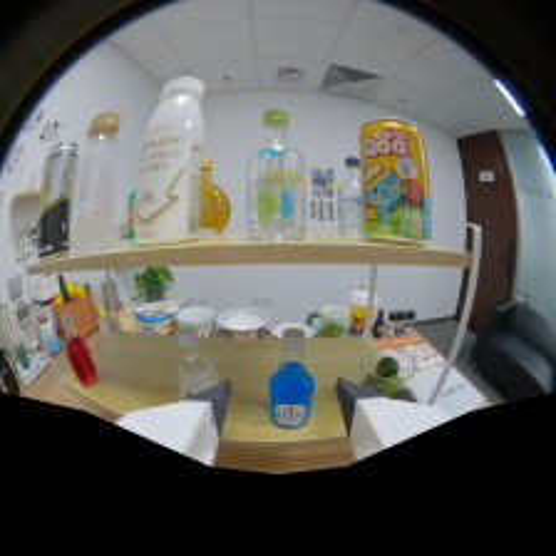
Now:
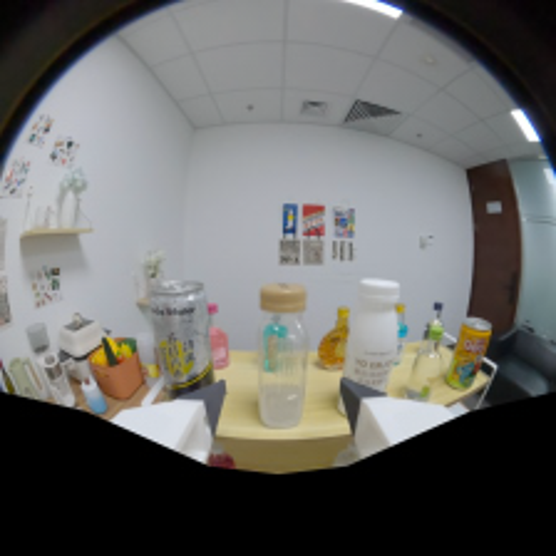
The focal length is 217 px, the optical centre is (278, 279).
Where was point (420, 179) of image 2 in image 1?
hidden
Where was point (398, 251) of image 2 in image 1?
hidden
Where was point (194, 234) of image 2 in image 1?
hidden
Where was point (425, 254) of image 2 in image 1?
hidden
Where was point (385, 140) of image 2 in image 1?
[367, 105]
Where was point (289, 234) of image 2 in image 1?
hidden
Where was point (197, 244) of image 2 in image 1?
hidden
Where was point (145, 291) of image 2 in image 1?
hidden
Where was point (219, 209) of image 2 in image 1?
hidden
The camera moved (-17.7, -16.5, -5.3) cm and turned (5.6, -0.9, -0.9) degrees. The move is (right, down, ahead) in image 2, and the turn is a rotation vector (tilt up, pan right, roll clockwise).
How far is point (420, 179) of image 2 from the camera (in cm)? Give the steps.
In image 1: hidden, so can't triangulate
Depth by eye: about 189.2 cm
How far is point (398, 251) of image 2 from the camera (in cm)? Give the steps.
In image 1: hidden, so can't triangulate
Depth by eye: about 201.0 cm
